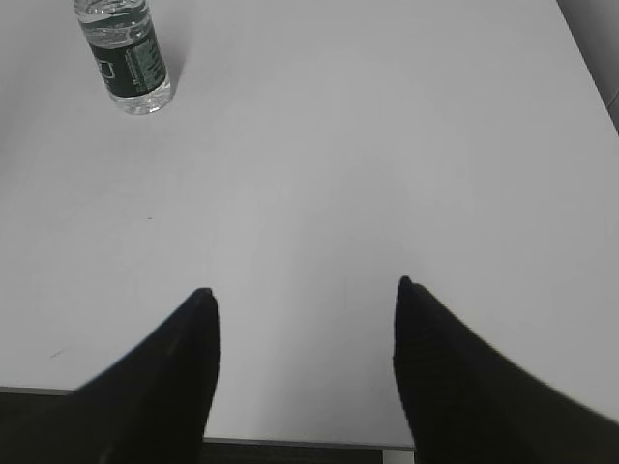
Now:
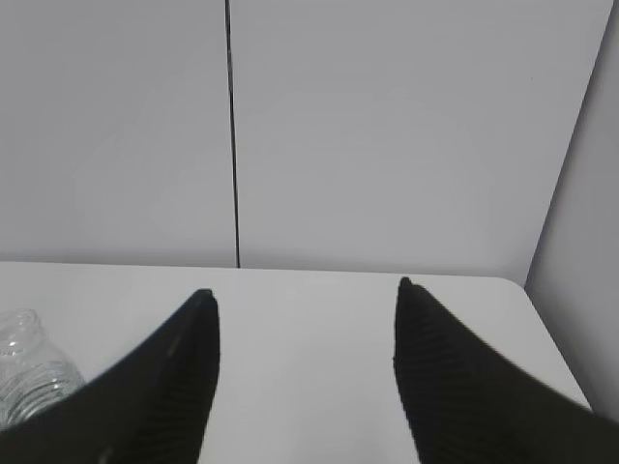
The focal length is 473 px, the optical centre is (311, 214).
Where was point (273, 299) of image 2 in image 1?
out of view
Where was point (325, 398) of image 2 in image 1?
[340, 47]
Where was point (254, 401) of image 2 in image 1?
[277, 48]
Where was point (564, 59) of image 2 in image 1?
out of view
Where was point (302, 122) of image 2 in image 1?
out of view
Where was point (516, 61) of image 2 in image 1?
out of view
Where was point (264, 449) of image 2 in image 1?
[287, 77]
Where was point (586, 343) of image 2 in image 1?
[589, 16]
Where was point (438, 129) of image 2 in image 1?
out of view
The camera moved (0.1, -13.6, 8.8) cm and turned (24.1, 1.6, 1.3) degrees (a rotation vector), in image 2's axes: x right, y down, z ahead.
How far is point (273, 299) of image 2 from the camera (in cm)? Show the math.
In image 1: out of view, so can't triangulate
Estimated depth ≈ 60.1 cm
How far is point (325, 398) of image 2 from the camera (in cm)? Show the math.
In image 1: (340, 47)
Lens distortion: small
Corrected for the turn = (340, 47) rotated by (-24.1, -1.6, -1.3) degrees = (324, 252)
Parallax in y = 252 - 398 = -146 px
Pixels from centre = 252 - 214 = 38 px
Depth = (focal length · move down - pixels from centre · move ahead) / parallax = (473 · (-13.6) - 38 · 8.8) / (-146) = (-6432.8 - 334.4) / (-146) = -6767.2 / (-146) = 46.4 cm
